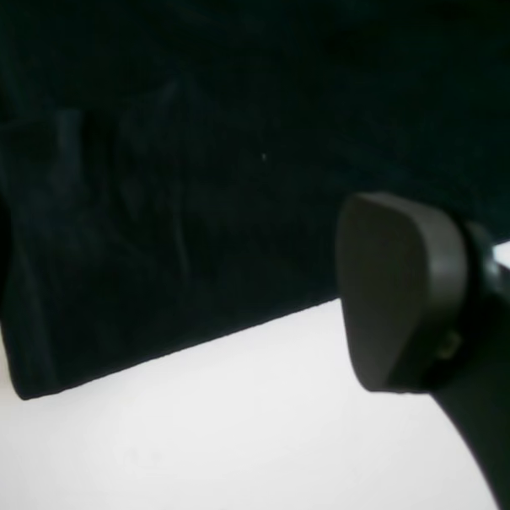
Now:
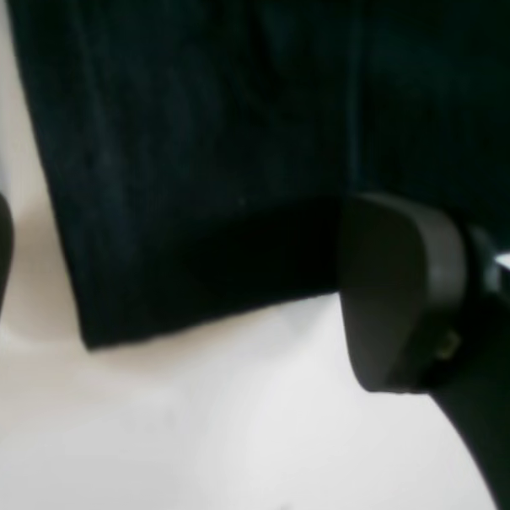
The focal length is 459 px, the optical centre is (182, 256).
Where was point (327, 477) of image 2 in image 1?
[252, 487]
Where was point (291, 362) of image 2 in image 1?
[214, 407]
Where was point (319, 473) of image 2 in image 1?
[246, 484]
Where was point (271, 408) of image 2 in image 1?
[205, 441]
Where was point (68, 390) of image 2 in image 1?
[71, 442]
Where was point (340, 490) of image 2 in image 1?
[263, 495]
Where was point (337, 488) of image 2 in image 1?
[260, 494]
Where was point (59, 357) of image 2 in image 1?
[62, 420]
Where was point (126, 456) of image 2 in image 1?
[113, 485]
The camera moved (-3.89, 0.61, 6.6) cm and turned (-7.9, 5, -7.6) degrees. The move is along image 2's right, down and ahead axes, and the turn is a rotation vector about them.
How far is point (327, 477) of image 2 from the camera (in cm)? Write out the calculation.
Same point in image 1: (252, 487)
Lens distortion: small
Without the rotation = (252, 487) rotated by (7.9, -5, 7.6) degrees = (184, 415)
Shift in x = 184 - 327 = -143 px
Pixels from centre = 184 - 182 = 2 px
Depth = (focal length * move right - pixels from centre * move ahead) / shift = (459 * (-3.89) - 2 * 6.6) / (-143) = (-1785.51 - 13.2) / (-143) = -1798.71 / (-143) = 12.6 cm
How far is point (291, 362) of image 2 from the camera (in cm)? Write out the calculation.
Same point in image 1: (214, 407)
Lens distortion: small
Without the rotation = (214, 407) rotated by (7.9, -5, 7.6) degrees = (158, 340)
Shift in x = 158 - 291 = -133 px
Pixels from centre = 158 - 182 = -24 px
Depth = (focal length * move right - pixels from centre * move ahead) / shift = (459 * (-3.89) - (-24) * 6.6) / (-133) = (-1785.51 - (-158.4)) / (-133) = -1627.11 / (-133) = 12.2 cm
